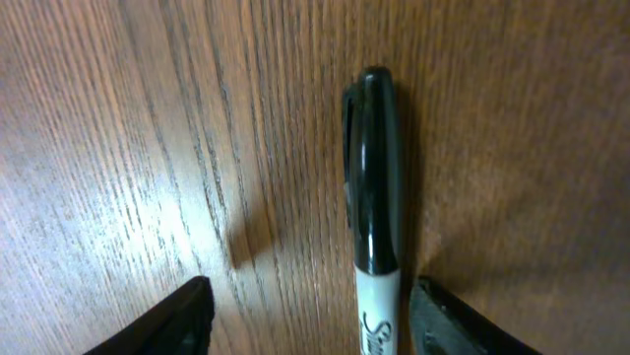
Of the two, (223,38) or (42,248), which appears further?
(42,248)

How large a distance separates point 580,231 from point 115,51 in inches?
5.30

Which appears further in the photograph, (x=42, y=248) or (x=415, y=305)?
(x=42, y=248)

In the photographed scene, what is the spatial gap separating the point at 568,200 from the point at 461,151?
0.033 meters

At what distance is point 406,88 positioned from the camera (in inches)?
3.05

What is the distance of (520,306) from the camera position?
0.101 meters

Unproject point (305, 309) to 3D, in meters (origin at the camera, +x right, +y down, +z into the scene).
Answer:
(-0.004, 0.045, 0.111)

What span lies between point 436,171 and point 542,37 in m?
0.038

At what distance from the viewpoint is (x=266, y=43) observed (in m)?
0.078

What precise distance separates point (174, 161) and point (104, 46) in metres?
0.034

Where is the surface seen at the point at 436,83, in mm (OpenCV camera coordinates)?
(29, -23, 76)

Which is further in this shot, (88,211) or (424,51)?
(88,211)

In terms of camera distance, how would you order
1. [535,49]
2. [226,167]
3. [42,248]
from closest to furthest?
1. [535,49]
2. [226,167]
3. [42,248]

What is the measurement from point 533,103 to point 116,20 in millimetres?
104

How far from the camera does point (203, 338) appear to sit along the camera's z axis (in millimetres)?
87

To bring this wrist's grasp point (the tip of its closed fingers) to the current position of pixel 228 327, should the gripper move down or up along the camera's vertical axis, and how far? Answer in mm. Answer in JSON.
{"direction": "down", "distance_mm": 22}

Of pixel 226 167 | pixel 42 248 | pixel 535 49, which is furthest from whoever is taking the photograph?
pixel 42 248

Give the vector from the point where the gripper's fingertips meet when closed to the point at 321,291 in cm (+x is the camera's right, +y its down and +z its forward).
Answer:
(0.3, 0.4, 1.2)

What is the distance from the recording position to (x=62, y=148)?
96 millimetres

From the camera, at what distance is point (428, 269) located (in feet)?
0.323

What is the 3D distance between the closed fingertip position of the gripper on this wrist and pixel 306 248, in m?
0.013

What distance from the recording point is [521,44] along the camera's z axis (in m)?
0.071

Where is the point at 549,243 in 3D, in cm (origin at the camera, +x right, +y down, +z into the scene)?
(6.7, 1.9, 9.1)

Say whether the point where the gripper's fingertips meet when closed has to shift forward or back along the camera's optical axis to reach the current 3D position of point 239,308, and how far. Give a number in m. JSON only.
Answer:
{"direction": "forward", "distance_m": 0.019}

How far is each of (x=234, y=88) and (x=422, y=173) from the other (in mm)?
55

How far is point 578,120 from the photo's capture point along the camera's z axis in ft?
0.251

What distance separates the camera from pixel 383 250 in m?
0.083
